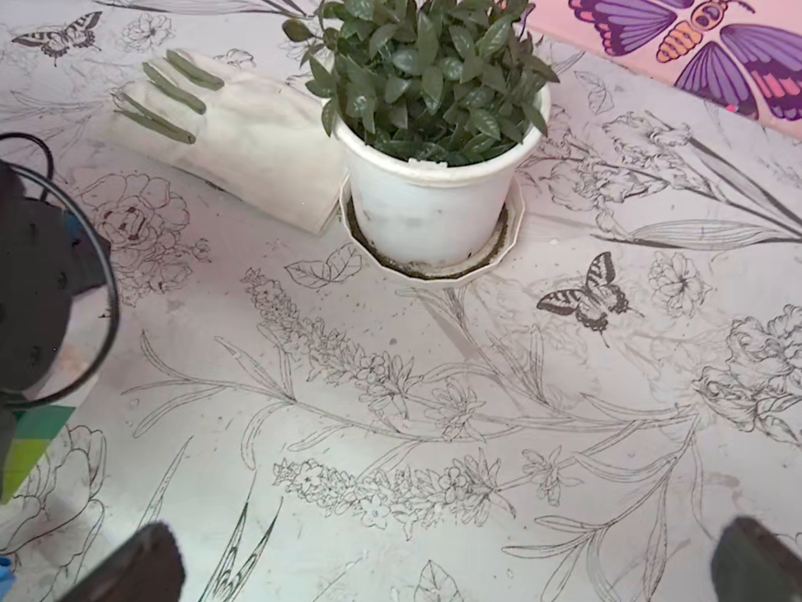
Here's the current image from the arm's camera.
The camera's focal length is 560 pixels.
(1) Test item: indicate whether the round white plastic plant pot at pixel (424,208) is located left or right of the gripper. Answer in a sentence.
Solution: In this image, the round white plastic plant pot at pixel (424,208) sits on the gripper's left.
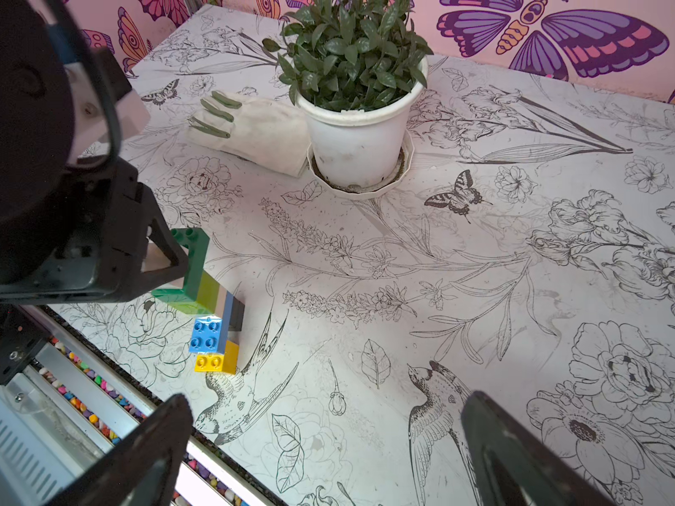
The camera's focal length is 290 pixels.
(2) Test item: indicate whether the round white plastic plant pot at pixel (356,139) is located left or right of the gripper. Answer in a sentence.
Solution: In this image, the round white plastic plant pot at pixel (356,139) sits on the gripper's right.
